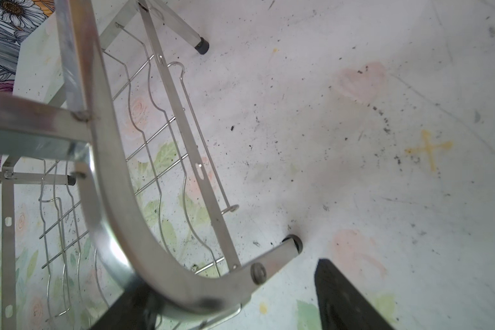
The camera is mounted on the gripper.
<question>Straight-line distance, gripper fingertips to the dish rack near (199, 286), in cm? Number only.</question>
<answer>1.9</answer>
